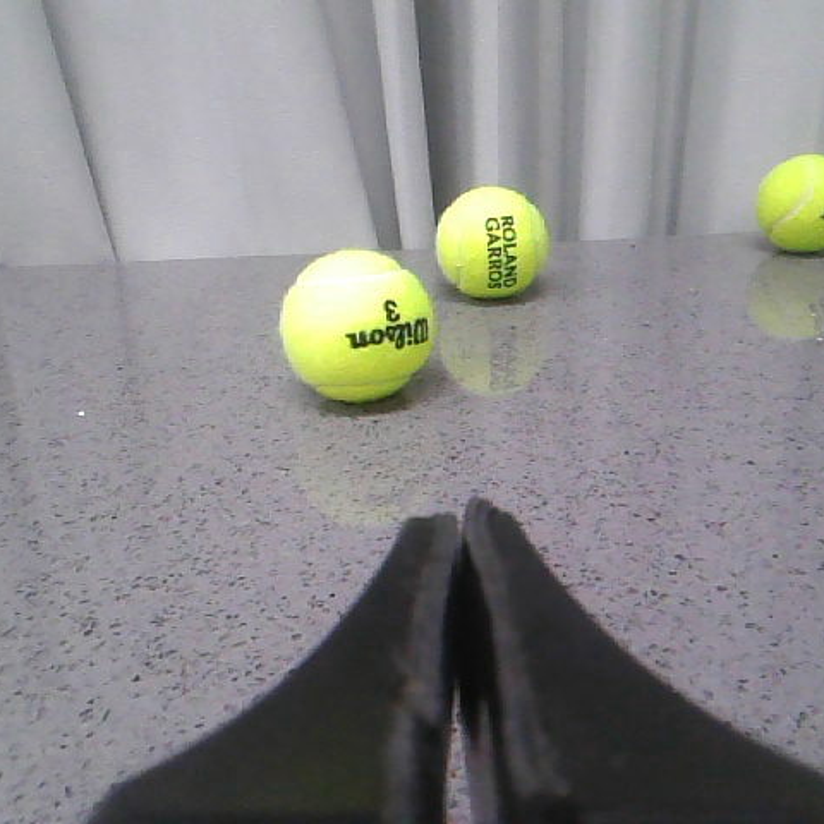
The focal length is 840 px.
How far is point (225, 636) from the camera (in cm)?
23.9
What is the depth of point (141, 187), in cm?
62.1
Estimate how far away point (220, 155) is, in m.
0.612
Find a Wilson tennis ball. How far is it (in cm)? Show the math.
Location: (356, 309)
Opposite edges: (280, 325), (433, 325)
Size in pixels = 433 - 280 = 153 px
Real size ≈ 6.6 cm
Depth = focal length × real size / size in pixels = 840 × 6.6 / 153 = 36.2 cm
